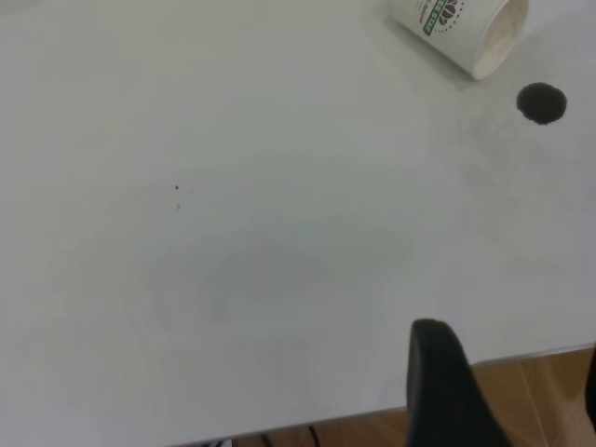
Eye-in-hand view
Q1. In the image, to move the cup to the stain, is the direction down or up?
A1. down

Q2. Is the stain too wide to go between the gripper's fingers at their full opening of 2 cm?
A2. yes

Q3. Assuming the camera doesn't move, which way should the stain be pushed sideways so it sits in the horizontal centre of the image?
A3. left

